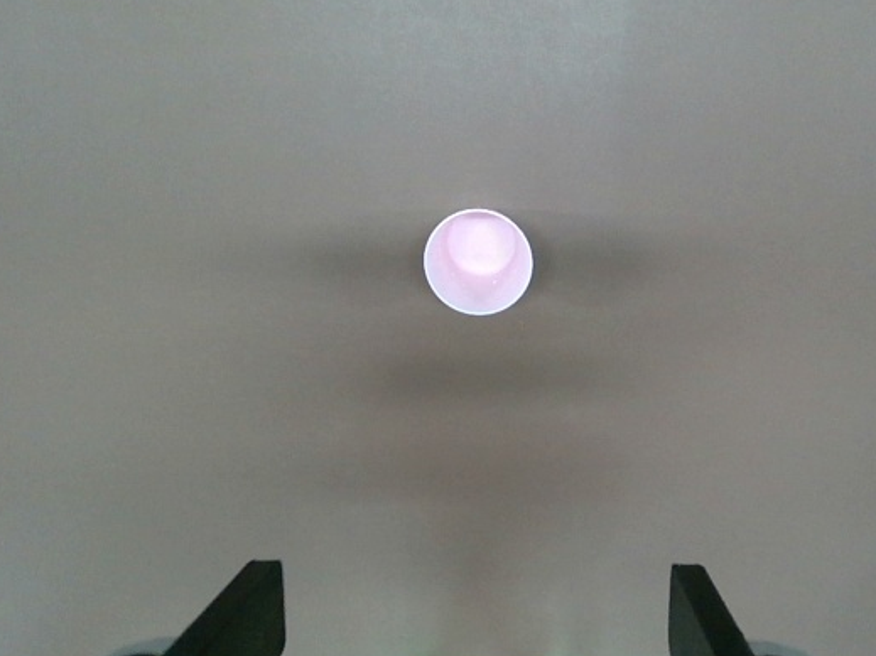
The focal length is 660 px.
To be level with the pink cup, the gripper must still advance 0.37 m.
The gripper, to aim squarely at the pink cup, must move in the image up.
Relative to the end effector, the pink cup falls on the left.
